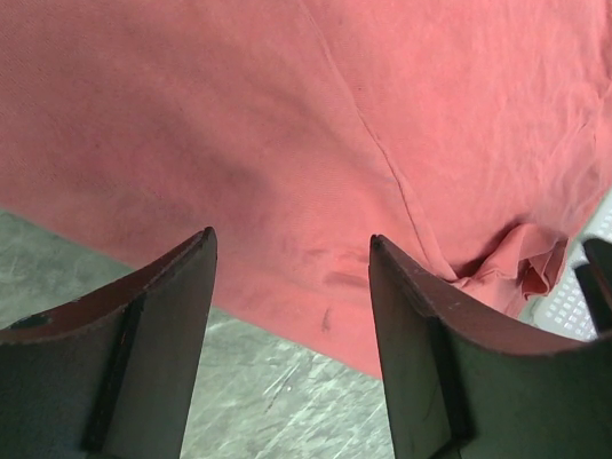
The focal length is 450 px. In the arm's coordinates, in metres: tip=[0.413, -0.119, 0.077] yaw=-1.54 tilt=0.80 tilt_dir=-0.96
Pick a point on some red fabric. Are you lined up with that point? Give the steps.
Red fabric: at (307, 82)
Going straight down, the gripper lands at: (204, 180)
Gap right in the image ≈ 0.055 m
Gap up in the image ≈ 0.033 m
Image right, in the arm's axes = (cos(yaw), sin(yaw)) = (cos(-1.54), sin(-1.54)) = (0.031, -1.000)
Image up, in the arm's axes = (-sin(yaw), cos(yaw)) = (1.000, 0.031)
Move = gap right × image right + gap up × image up = 0.055 × (0.031, -1.000) + 0.033 × (1.000, 0.031) = (0.035, -0.054) m
New position = tip + move = (0.413, -0.119) + (0.035, -0.054) = (0.448, -0.173) m
Distance to move = √(0.035² + (-0.054)²) = 0.064 m
Lined up (within 0.02 m)? 0.064 ≥ 0.02, so no
